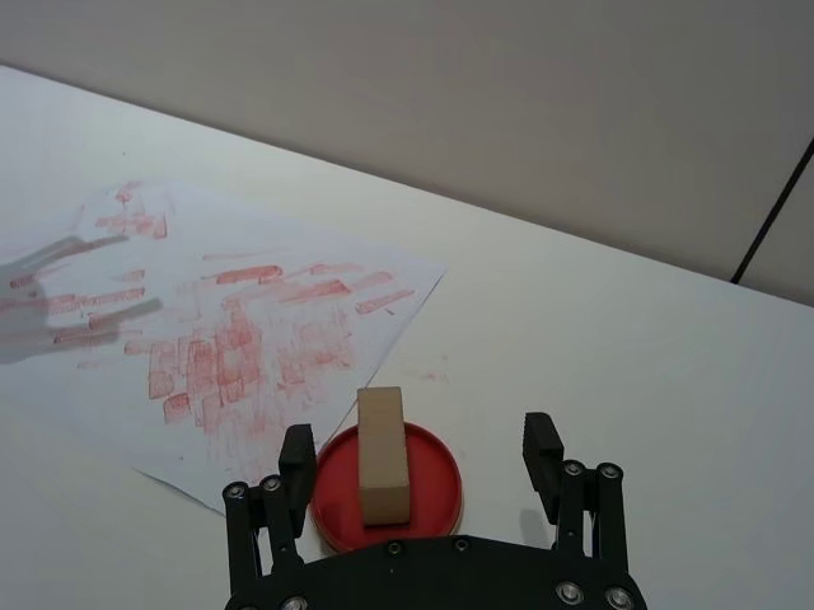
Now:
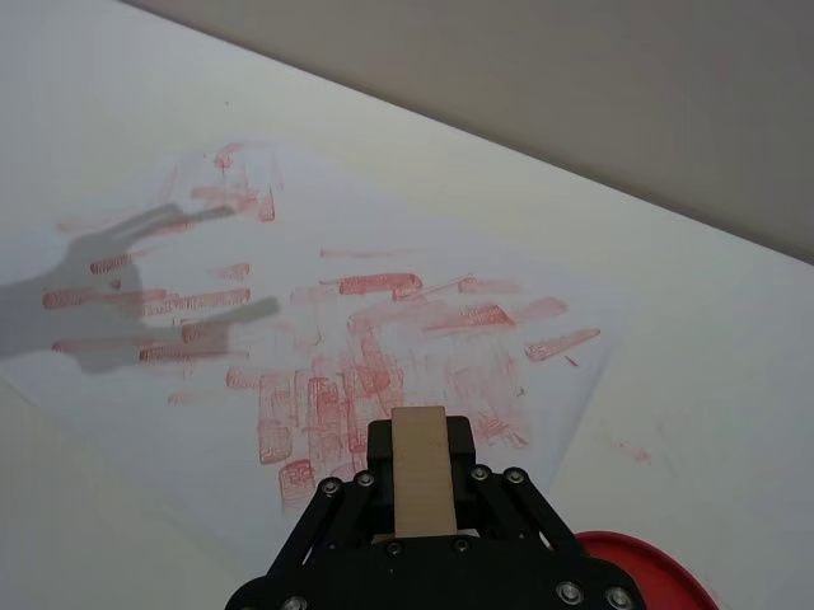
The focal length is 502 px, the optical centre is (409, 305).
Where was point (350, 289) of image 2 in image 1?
[225, 280]
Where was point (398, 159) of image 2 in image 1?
[271, 184]
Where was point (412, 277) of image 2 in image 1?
[275, 268]
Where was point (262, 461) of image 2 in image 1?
[151, 397]
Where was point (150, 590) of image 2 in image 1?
[64, 483]
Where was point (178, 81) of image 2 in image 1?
[84, 137]
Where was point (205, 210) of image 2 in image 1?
[108, 234]
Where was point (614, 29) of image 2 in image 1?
[417, 74]
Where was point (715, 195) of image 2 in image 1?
[511, 189]
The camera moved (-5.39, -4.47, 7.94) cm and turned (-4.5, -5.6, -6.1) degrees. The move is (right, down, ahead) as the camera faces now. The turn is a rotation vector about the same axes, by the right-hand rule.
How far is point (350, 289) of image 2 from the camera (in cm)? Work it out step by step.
Match in image 1: (225, 280)
Lens distortion: small
Corrected for the turn = (225, 280) rotated by (4.5, 5.6, 6.1) degrees = (283, 225)
Parallax in x = 283 - 350 = -67 px
Pixels from centre = 283 - 409 = -126 px
Depth = (focal length * move right - pixels from centre * move ahead) / parallax = (502 * (-5.39) - (-126) * 7.94) / (-67) = (-2705.78 - (-1000.44)) / (-67) = -1705.34 / (-67) = 25.5 cm
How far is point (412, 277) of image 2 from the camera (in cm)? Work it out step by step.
Match in image 1: (275, 268)
Lens distortion: small
Corrected for the turn = (275, 268) rotated by (4.5, 5.6, 6.1) degrees = (332, 218)
Parallax in x = 332 - 412 = -80 px
Pixels from centre = 332 - 409 = -77 px
Depth = (focal length * move right - pixels from centre * move ahead) / parallax = (502 * (-5.39) - (-77) * 7.94) / (-80) = (-2705.78 - (-611.38)) / (-80) = -2094.4 / (-80) = 26.2 cm
